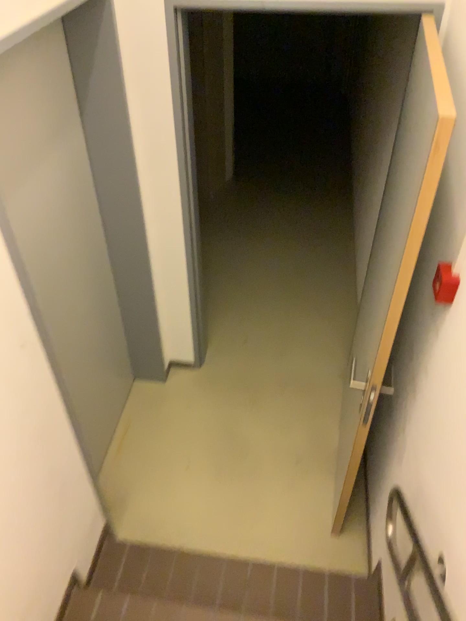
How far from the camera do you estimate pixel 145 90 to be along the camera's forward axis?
2.11m

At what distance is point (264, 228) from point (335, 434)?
213 centimetres

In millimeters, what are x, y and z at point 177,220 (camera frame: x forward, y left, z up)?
(2594, 274, 415)

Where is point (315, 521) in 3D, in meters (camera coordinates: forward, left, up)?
(2.52, -0.40, -1.05)

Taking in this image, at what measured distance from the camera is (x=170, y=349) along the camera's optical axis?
311cm

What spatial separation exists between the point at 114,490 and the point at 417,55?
237cm

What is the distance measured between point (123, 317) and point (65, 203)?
93 cm

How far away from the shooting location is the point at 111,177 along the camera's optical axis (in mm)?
2281

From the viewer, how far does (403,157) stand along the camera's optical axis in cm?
184

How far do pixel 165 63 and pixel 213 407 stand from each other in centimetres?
185

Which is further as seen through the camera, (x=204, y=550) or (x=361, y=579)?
(x=204, y=550)

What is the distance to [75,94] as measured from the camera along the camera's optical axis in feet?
6.74

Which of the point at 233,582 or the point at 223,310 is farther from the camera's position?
the point at 223,310

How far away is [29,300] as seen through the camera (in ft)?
4.86

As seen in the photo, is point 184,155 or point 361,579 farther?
point 184,155

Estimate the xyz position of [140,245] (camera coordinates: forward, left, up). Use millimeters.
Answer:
(2520, 443, 286)

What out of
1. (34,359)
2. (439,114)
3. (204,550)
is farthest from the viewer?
(204,550)

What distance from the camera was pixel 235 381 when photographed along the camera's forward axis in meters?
3.20

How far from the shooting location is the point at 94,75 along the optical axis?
2012 mm

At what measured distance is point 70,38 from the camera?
1917 mm

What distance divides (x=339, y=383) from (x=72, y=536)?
178 centimetres

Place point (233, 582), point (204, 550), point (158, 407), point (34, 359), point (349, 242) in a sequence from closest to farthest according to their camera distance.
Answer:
point (34, 359) < point (233, 582) < point (204, 550) < point (158, 407) < point (349, 242)

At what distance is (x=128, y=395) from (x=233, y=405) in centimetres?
63
